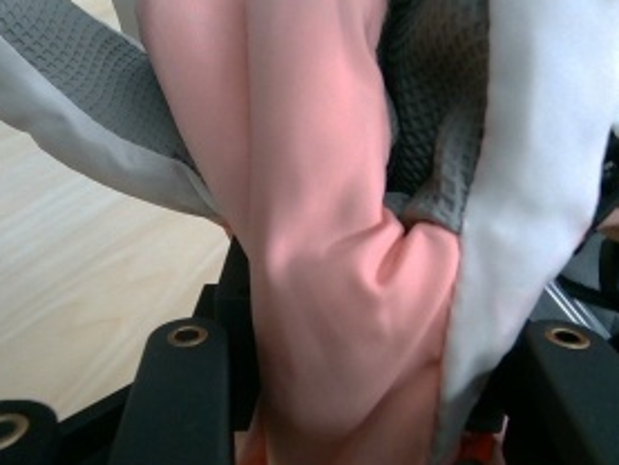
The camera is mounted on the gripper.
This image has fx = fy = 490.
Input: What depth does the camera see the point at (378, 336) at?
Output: The range from the camera to the point at (378, 336) is 68 millimetres.
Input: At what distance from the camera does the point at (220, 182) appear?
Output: Measured from the camera, the point at (220, 182) is 76 millimetres away.
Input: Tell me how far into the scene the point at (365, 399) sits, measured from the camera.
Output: Along the camera's viewing axis, the point at (365, 399) is 71 millimetres out.
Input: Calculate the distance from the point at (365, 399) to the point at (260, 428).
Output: Between the point at (365, 399) and the point at (260, 428), the distance is 21 millimetres.
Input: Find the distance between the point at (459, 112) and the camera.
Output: The distance between the lens and the point at (459, 112) is 72 millimetres.
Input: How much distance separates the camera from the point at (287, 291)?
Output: The depth at the point at (287, 291) is 69 millimetres.
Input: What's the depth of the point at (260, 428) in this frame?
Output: The distance between the camera and the point at (260, 428) comes out to 81 millimetres.
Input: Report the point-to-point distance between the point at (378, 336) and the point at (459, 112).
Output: The distance separating the point at (378, 336) and the point at (459, 112) is roughly 35 millimetres.
